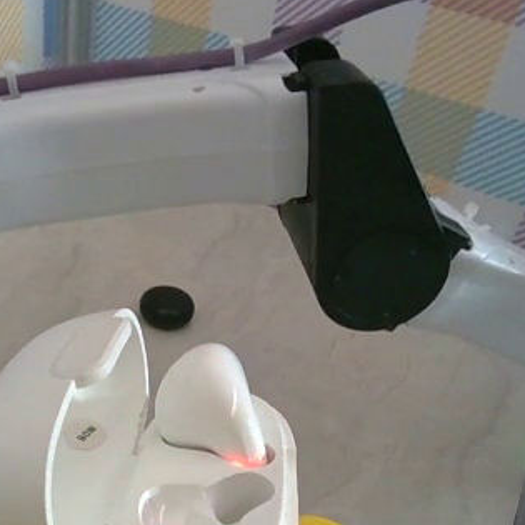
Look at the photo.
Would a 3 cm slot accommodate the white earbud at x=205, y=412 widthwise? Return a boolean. True
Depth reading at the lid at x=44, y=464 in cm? Somewhere near 6.2 cm.
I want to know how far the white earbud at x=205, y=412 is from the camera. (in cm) 8.6 cm, roughly.
